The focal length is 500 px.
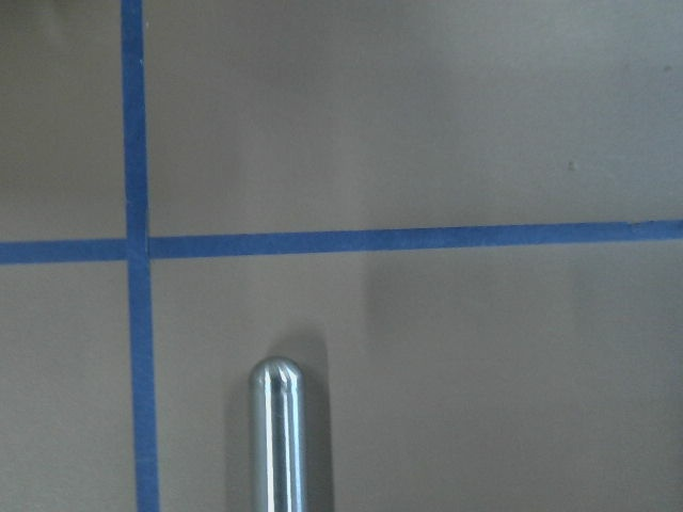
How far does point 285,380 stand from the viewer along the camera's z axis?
0.681ft

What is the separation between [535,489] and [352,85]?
8.14 inches

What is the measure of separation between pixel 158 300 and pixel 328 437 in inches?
3.86

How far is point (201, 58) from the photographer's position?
22.6 centimetres

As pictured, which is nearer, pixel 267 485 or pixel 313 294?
pixel 267 485

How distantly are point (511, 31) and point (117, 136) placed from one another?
7.49 inches

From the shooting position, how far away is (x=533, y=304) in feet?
0.770

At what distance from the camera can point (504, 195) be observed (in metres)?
0.235

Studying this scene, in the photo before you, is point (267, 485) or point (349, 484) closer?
point (267, 485)

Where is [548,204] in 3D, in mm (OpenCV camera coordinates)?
(98, -26, 237)

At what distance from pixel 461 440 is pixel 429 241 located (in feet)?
0.305

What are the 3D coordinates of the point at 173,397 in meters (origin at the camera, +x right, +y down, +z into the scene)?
(-0.075, 0.061, 0.219)

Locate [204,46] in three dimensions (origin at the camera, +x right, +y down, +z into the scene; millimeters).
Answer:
(-63, -97, 226)

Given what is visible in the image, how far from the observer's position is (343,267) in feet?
0.748

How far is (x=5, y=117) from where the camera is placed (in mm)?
217

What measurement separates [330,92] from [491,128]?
3.08 inches

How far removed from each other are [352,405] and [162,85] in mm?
168

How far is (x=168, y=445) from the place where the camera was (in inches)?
8.60

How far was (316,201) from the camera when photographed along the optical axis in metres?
0.228

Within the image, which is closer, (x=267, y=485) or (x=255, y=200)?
(x=267, y=485)

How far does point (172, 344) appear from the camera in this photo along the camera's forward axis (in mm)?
220
